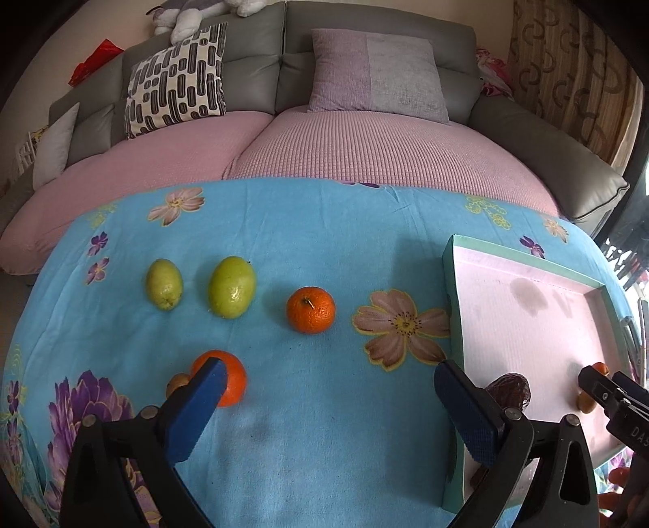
Operator: Depth of the spot at (521, 165) minus depth of the spot at (447, 453) (cm)?
Robot: Around 30.1 centimetres.
Operator: depth from camera for the spot at (220, 126)
I need it in cm.
Robot: Around 51.3 centimetres.
Operator: Is the spot at (529, 396) nearer the camera than the spot at (185, 166) is?
Robot: Yep.
Operator: depth of the spot at (334, 446)
I need it in cm.
Robot: Around 13.4 centimetres.
